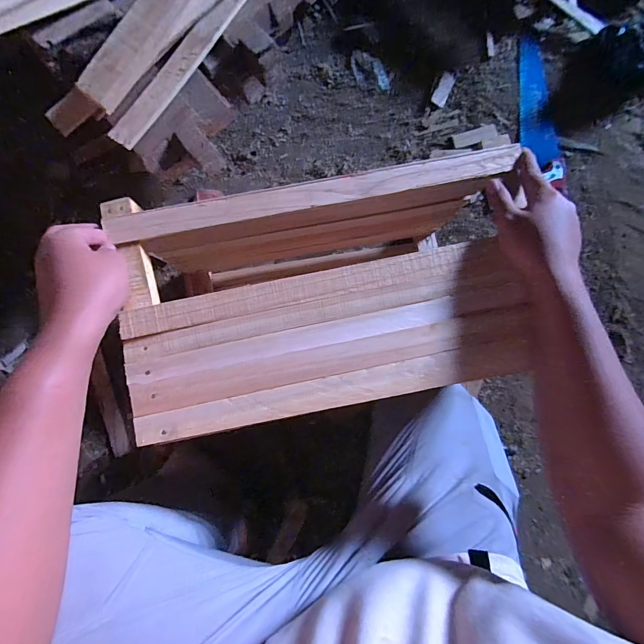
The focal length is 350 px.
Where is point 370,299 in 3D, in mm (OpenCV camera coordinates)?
(57, -26, 422)

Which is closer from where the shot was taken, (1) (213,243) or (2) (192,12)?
(2) (192,12)

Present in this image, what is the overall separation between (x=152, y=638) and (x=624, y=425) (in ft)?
1.568

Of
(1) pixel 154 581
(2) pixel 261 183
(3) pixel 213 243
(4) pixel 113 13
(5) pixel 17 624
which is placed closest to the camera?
(5) pixel 17 624

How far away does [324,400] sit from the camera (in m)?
0.404

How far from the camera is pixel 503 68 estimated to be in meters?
0.807

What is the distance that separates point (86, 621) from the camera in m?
0.286

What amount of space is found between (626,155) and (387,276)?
76.3cm

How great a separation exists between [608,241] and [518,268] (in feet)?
1.931

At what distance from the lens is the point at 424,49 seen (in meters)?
0.807

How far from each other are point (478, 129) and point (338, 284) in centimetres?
63.2

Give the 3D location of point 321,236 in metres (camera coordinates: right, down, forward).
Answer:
(-0.002, -0.180, 0.747)

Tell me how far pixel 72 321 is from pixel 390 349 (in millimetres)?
317

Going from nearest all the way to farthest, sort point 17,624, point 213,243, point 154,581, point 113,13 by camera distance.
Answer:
1. point 17,624
2. point 154,581
3. point 113,13
4. point 213,243

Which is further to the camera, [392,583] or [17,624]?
[392,583]

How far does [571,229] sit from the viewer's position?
400 mm

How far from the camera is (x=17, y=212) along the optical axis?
80.1 centimetres

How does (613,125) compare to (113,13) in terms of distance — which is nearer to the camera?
(113,13)

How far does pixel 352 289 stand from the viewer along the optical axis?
1.386 ft

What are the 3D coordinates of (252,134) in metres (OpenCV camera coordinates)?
(-0.154, -0.415, 0.778)

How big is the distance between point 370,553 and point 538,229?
0.418 metres

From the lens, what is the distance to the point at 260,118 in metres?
0.778

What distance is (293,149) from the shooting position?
0.785 meters
